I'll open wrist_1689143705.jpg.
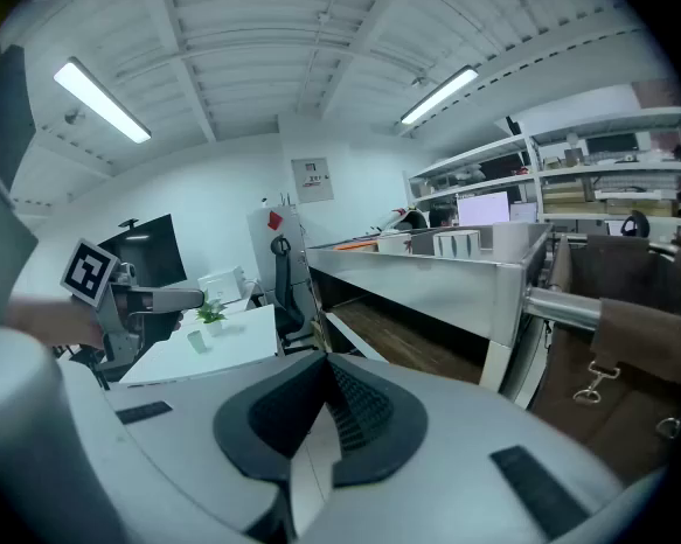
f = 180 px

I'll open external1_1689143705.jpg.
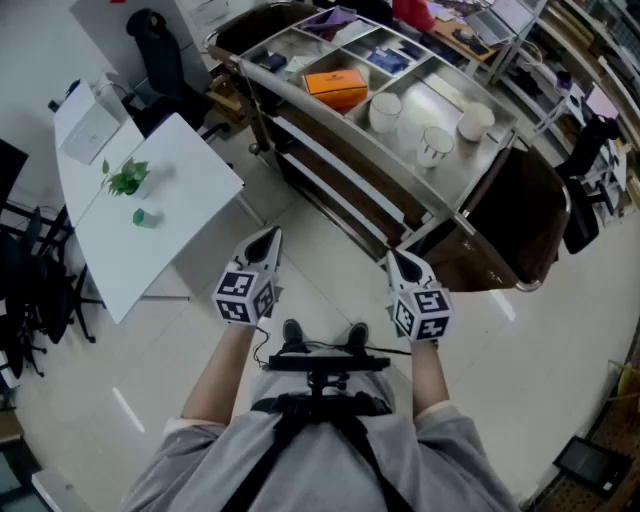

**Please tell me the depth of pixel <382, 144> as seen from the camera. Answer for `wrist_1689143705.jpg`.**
256 cm

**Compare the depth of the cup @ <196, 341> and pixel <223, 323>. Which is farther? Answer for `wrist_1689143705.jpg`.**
pixel <223, 323>

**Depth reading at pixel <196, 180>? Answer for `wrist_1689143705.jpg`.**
166 cm

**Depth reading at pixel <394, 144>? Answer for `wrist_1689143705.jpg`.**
265 cm

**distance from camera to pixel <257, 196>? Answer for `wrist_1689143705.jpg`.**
199 cm

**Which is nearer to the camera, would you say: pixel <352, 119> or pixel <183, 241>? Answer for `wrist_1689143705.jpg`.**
pixel <183, 241>

